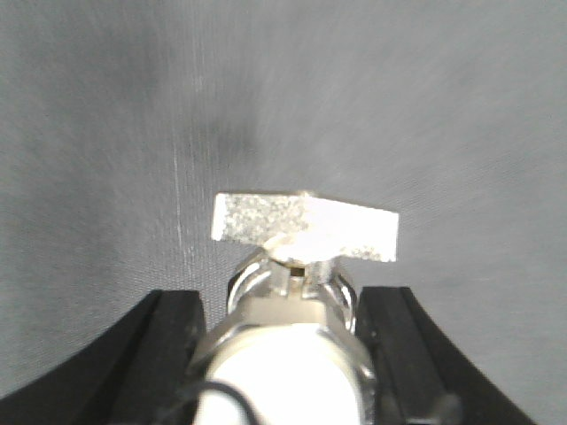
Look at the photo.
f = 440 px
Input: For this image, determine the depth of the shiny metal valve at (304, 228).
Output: Roughly 10.6 centimeters.
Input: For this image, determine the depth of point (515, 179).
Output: Roughly 26.4 centimeters.
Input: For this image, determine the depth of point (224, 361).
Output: Roughly 8.2 centimeters.
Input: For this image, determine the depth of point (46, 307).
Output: Roughly 26.1 centimeters.
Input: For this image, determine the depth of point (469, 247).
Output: Roughly 26.6 centimeters.
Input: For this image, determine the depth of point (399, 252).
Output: Roughly 26.5 centimeters.
